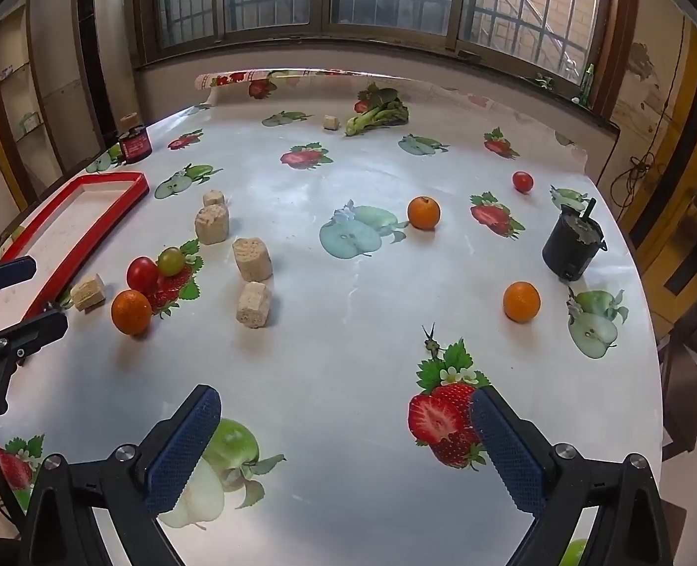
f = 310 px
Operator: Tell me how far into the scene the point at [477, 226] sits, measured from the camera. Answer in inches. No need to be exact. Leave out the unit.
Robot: 13
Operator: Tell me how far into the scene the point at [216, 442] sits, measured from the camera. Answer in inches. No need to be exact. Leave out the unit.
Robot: 6
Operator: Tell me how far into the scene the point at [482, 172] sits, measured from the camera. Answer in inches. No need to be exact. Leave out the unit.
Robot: 16
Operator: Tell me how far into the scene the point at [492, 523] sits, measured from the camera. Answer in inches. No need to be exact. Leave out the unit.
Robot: 5
